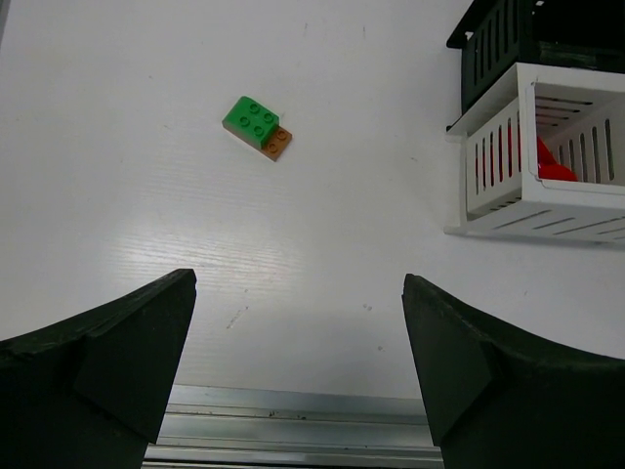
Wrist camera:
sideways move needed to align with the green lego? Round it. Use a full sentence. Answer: Taken left-right from the claw, the green lego is located 5 centimetres left.
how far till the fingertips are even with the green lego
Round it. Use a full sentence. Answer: Only counting the approach direction, the green lego is forward of the fingertip plane by 23 centimetres.
